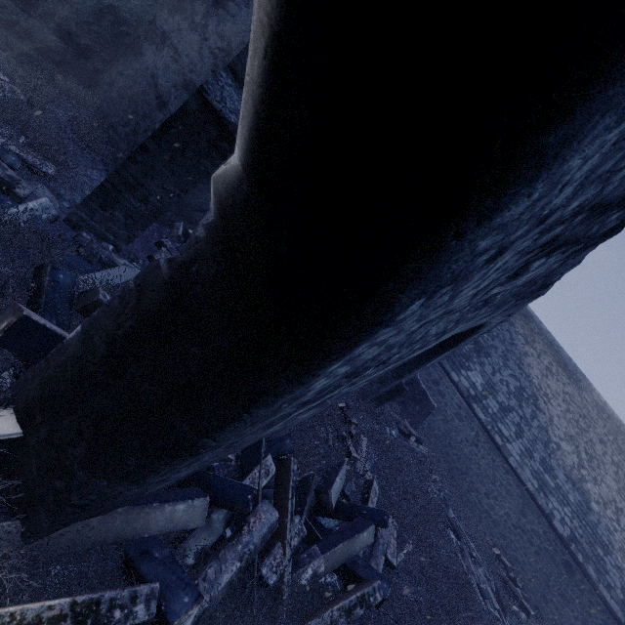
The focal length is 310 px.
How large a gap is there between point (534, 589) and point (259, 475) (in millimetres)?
16449

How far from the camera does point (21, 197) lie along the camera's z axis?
2.98m

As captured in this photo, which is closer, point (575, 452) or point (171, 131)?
point (171, 131)

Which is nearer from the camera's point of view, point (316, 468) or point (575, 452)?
point (316, 468)

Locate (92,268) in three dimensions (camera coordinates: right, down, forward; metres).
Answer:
(-2.15, -0.43, 3.05)

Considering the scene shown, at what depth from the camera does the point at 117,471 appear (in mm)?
1457

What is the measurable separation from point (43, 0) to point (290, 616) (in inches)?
305

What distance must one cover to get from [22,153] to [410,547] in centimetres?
753

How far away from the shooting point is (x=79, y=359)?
159cm

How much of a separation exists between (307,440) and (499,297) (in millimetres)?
3143

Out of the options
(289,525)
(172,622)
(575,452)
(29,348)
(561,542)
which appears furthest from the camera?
(575,452)

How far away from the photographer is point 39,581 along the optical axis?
5.45 feet

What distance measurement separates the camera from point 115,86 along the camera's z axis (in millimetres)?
5051

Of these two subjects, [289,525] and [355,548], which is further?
[355,548]

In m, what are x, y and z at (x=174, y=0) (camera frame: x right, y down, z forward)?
(-2.13, -4.81, 4.82)

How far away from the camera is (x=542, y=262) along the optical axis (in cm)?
196

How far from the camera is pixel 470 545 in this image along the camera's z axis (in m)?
10.3

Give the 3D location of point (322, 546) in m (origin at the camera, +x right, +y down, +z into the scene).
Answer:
(0.11, 2.57, 3.43)

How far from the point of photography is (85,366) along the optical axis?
5.09ft

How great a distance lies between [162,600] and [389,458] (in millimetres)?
6905

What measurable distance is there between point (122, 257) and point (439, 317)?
3588 millimetres

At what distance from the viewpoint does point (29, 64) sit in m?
4.17

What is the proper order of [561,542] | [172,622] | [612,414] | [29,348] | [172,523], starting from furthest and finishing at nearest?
1. [612,414]
2. [561,542]
3. [172,523]
4. [29,348]
5. [172,622]
